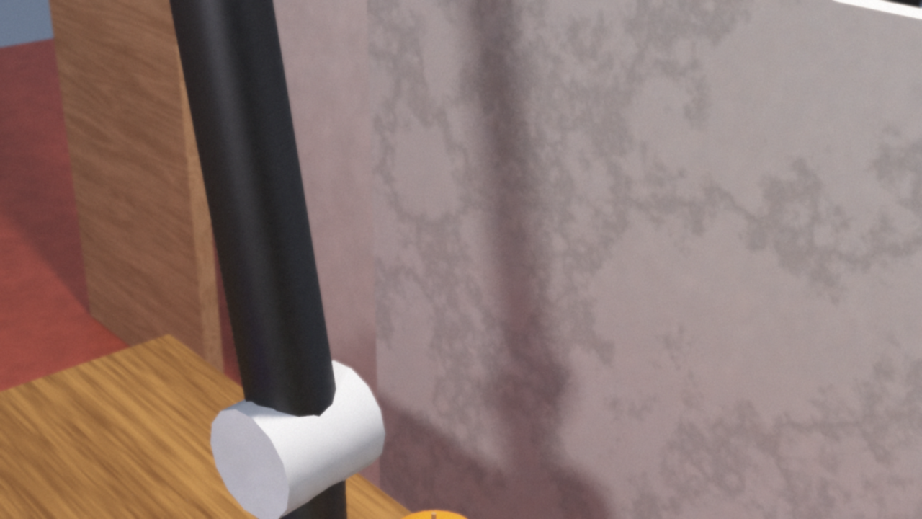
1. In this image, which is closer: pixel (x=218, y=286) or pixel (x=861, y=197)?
pixel (x=861, y=197)
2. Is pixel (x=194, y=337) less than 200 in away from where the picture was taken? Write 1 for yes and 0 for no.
1
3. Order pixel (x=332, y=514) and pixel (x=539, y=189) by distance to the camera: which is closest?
pixel (x=332, y=514)
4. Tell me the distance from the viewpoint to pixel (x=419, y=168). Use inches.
42.3 in
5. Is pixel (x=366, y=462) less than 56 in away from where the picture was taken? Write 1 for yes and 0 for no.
1
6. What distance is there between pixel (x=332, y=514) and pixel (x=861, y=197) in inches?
14.8 in
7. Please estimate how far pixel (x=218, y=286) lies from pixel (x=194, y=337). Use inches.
20.5 in
